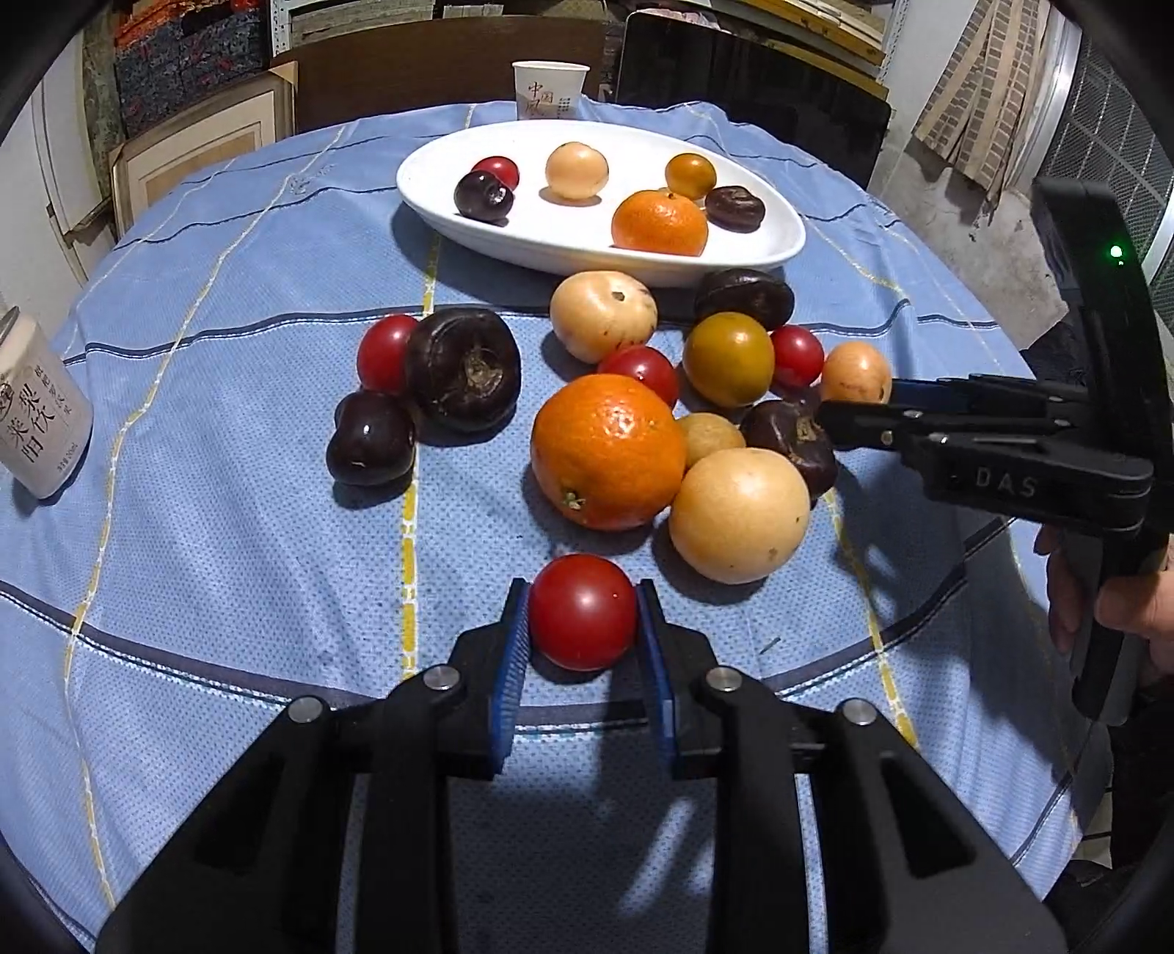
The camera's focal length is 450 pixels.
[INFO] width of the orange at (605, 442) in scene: 4.2 cm
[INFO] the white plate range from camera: 16.6 cm
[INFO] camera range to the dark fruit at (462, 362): 13.9 cm
